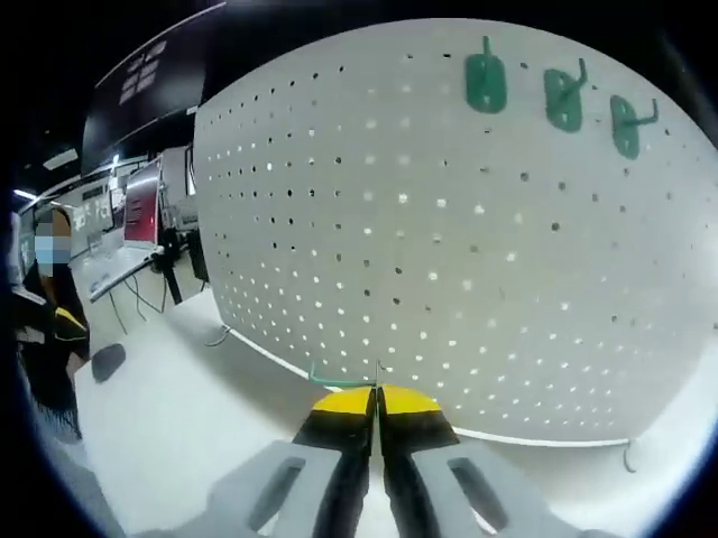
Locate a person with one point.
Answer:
[45, 336]

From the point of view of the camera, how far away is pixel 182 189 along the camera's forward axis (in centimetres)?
380.0

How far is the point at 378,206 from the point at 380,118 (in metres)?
0.064

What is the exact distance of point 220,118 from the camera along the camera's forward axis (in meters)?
0.196

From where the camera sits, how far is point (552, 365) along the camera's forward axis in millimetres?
143

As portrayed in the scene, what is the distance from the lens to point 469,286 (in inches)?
6.08

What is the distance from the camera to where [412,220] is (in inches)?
6.09

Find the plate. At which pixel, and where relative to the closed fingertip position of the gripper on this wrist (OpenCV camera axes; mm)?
(426, 257), offset (25, -68, 33)

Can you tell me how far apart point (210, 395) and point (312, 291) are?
0.215m

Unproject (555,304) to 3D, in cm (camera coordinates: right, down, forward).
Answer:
(12.7, 2.0, 12.9)

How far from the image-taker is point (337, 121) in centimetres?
14.8

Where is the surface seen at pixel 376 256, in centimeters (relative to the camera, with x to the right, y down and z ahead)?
(0.2, -1.5, 17.7)

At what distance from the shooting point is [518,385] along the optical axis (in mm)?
163

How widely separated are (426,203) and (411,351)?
0.123 m

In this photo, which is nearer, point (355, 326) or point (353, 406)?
point (353, 406)

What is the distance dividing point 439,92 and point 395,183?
0.232 feet

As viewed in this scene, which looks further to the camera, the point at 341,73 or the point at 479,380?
the point at 479,380

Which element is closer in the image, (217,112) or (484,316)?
(484,316)

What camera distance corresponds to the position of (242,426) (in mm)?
203
